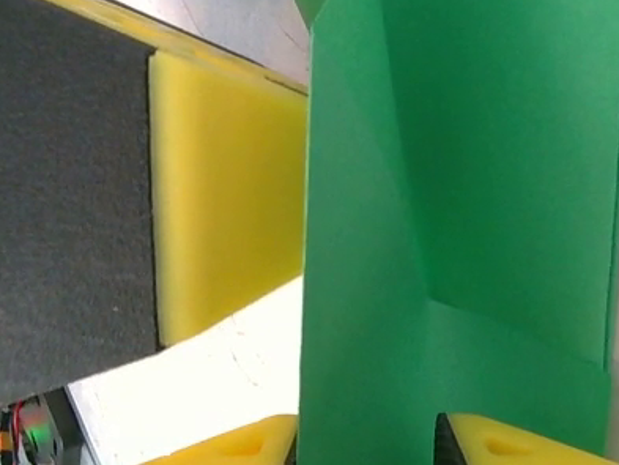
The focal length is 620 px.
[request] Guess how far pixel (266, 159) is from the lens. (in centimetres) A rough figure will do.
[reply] 8 cm.
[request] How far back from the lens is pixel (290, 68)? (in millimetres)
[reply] 136 mm.
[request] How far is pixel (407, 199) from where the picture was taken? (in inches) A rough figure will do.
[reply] 4 in.
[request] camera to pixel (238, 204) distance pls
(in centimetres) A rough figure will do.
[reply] 8 cm.
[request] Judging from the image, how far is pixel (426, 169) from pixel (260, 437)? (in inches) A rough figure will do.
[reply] 2 in.
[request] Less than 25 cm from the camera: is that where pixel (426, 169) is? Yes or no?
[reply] Yes.
